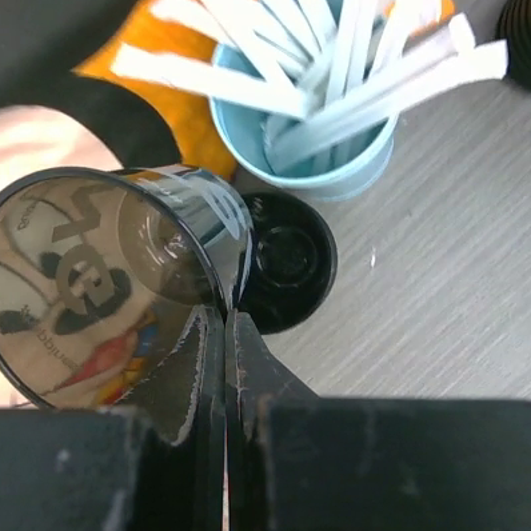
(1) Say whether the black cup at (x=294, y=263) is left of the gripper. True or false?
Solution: False.
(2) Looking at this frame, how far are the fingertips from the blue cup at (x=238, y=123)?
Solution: The gap from the gripper tips to the blue cup at (x=238, y=123) is around 8 inches.
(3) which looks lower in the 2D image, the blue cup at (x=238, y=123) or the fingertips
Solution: The fingertips are lower in the 2D image.
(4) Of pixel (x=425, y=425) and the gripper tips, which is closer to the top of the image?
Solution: The gripper tips are closer to the top edge than pixel (x=425, y=425).
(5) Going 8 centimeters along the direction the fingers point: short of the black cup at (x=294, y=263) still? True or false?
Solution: True.
